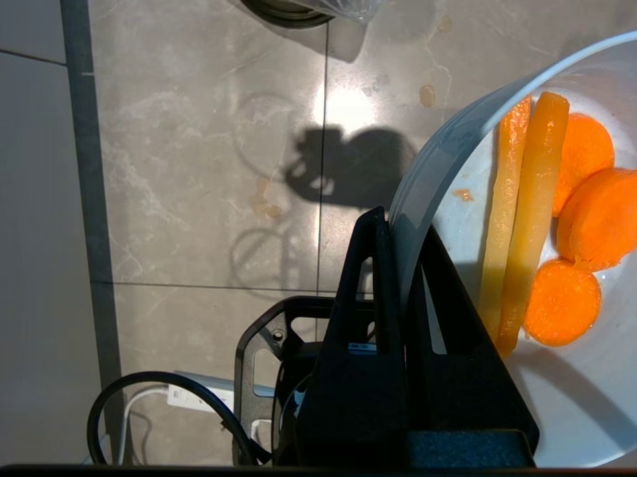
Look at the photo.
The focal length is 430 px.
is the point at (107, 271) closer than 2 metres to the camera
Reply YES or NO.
YES
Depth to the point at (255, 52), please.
0.699 metres
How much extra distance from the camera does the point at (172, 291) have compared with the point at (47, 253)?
0.210 metres
